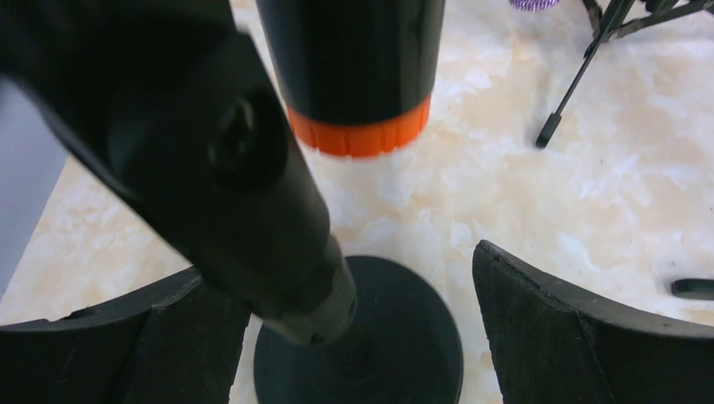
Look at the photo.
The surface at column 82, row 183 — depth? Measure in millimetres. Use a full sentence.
The estimated depth of the surface at column 82, row 183 from the camera is 277 mm.

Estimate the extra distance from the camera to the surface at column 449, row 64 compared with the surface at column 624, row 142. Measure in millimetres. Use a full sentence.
The depth of the surface at column 449, row 64 exceeds that of the surface at column 624, row 142 by 50 mm.

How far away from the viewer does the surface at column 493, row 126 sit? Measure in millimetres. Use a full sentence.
The surface at column 493, row 126 appears at a camera distance of 260 mm.

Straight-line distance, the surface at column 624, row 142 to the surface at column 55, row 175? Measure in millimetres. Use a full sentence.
From the surface at column 624, row 142 to the surface at column 55, row 175 it is 442 mm.

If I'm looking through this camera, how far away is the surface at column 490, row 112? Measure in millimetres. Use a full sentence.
The surface at column 490, row 112 has a depth from the camera of 266 mm.

